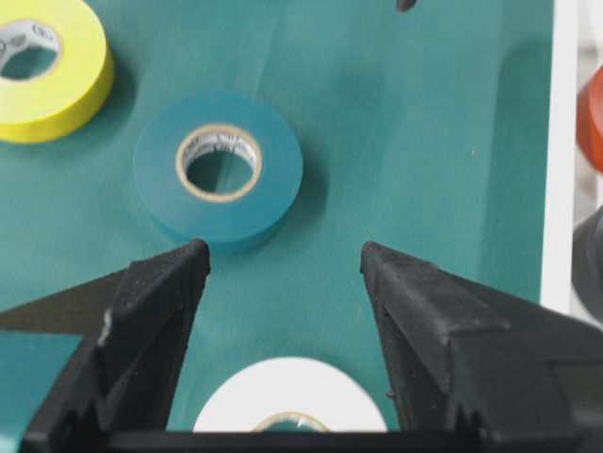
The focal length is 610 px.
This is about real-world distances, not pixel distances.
What distance separates pixel <36, 382> from pixel <33, 52>?
10.1 inches

Which is more close to camera, pixel <33, 52> or pixel <36, 382>?
Pixel <36, 382>

Tell me which of pixel <204, 266> and pixel <418, 353> is more distant from the lens.
Pixel <204, 266>

Which of these two is further from the camera: pixel <456, 301>, pixel <502, 286>?
Pixel <502, 286>

How far is pixel <204, 266> from pixel <418, 353>?
2.5 inches

If I drew a straight line from pixel <456, 301> to pixel <502, 286>, how long would it be?
7.0 inches

Does pixel <127, 21> lie beyond 26 inches of the camera?
No

